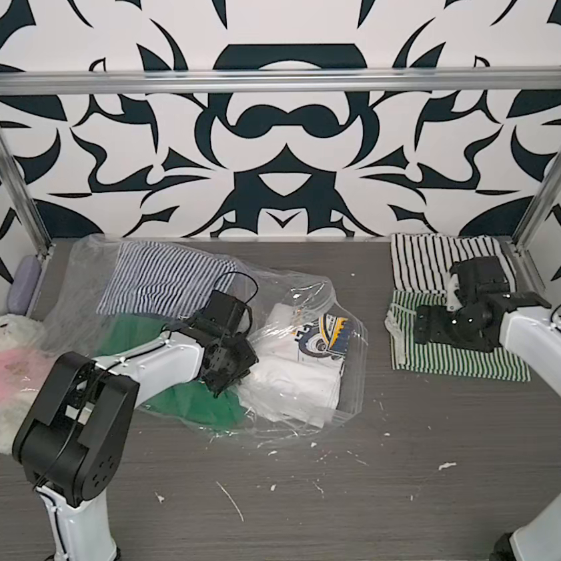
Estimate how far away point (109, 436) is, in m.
0.49
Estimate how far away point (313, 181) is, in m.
1.14
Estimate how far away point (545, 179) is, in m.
1.14
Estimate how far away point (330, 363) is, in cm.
98.6
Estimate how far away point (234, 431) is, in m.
0.89
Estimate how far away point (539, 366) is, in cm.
59.5
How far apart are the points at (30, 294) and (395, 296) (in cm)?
81.8
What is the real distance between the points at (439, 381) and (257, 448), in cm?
38.2
